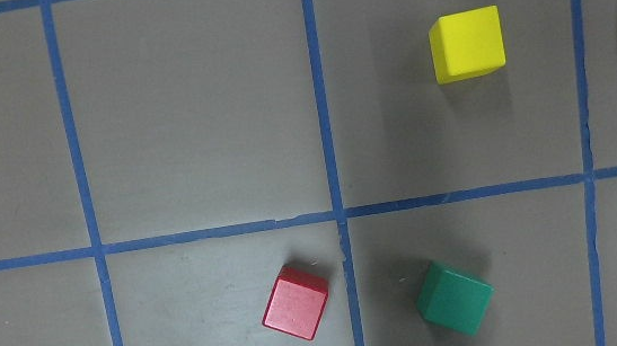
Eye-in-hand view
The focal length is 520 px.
<question>how wide would u say the red block at (299, 296) is</question>
<answer>I'd say 4.9 cm.</answer>
<question>Checking: how far is the red block at (299, 296) from my camera right now?</question>
<answer>It's 46.9 cm away.</answer>
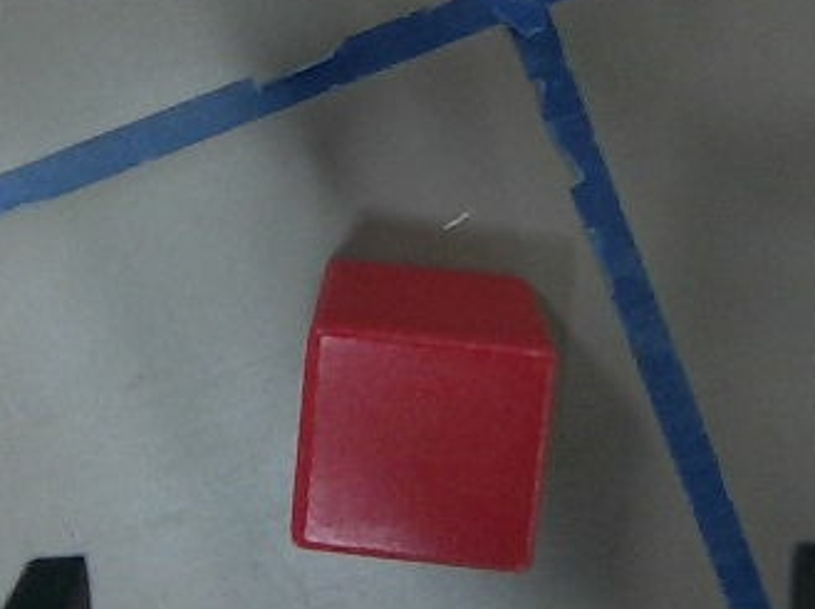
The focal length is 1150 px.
<question>Checking: how far is the red block from my camera right now?</question>
<answer>It's 22.5 cm away.</answer>
